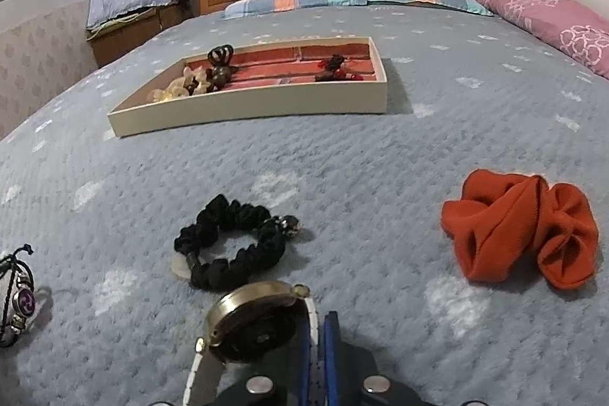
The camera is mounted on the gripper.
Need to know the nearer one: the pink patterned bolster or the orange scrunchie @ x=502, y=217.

orange scrunchie

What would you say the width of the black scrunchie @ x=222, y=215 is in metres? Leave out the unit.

0.062

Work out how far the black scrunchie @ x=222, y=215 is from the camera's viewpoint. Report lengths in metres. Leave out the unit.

0.193

